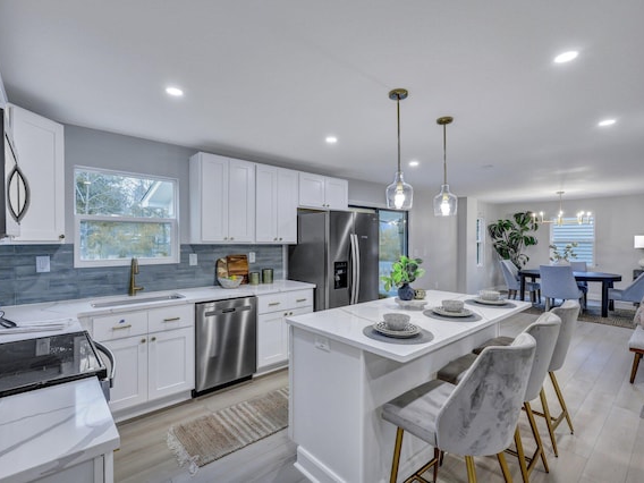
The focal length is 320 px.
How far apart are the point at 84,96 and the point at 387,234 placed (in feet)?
15.1

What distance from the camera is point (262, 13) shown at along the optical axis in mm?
1467

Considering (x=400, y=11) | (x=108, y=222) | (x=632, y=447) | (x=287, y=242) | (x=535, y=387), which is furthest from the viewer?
(x=287, y=242)

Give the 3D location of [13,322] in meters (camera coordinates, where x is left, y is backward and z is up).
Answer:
(1.85, -1.89, -0.48)

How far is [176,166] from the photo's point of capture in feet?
10.9

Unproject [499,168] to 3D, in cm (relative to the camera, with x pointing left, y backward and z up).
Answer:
(-243, -454, 100)

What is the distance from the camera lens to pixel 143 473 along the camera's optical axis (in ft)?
6.48

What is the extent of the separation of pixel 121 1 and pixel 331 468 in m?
2.54

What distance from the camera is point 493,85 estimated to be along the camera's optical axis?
7.08 feet

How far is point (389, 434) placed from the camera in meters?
1.84

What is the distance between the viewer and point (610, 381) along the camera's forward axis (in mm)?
3333

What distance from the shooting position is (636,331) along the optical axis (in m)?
3.45

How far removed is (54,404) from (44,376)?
26 cm

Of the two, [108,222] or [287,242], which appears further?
[287,242]

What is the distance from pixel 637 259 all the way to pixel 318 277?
760 cm

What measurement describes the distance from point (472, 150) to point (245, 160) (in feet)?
8.45

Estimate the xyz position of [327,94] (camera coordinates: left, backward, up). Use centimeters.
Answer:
(-3, -228, 103)

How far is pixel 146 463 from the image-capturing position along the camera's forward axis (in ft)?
6.77

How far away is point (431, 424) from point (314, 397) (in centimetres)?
70

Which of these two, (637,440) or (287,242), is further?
(287,242)

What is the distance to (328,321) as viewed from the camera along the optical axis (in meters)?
2.03

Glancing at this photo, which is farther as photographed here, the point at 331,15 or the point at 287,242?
the point at 287,242

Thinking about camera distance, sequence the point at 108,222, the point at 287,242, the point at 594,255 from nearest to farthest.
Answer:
the point at 108,222 → the point at 287,242 → the point at 594,255
